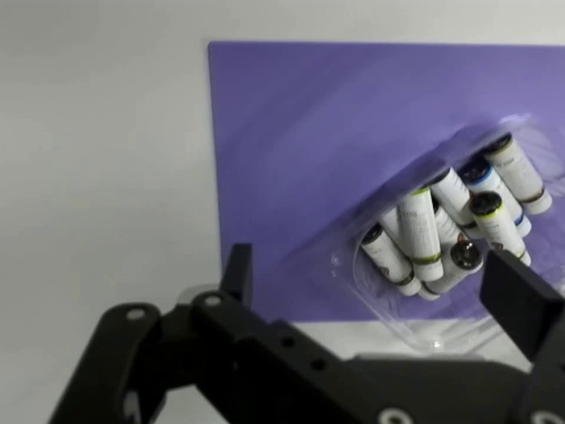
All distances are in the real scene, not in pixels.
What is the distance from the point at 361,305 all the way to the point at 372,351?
0.214 ft

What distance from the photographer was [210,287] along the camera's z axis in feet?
1.30

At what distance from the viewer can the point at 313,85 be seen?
0.31 m

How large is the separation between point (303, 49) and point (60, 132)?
0.19 m

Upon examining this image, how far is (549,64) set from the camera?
31.1cm

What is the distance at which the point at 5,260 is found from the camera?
1.229 ft

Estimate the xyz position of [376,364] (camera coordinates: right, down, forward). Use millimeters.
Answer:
(20, 33, 93)

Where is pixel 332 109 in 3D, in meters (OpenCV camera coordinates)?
(0.037, -0.076, 0.321)

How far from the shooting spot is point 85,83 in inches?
12.01

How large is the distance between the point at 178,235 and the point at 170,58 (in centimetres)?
14.5

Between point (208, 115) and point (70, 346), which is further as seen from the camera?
point (70, 346)

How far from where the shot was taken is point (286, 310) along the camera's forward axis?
415 millimetres

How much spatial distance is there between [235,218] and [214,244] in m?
0.03

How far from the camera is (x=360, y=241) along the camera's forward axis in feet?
1.21

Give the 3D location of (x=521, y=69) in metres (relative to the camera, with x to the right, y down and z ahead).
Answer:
(0.174, -0.104, 0.312)

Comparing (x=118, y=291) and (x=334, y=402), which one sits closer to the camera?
(x=334, y=402)

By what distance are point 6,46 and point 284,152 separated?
0.20m

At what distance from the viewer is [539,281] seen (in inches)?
5.12

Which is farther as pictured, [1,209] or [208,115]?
[1,209]

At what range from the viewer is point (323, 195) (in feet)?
1.17

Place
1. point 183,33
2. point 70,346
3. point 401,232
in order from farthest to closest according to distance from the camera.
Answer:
point 70,346
point 401,232
point 183,33

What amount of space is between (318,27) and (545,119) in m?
0.19

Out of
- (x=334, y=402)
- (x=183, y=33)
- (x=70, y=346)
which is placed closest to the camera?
(x=334, y=402)
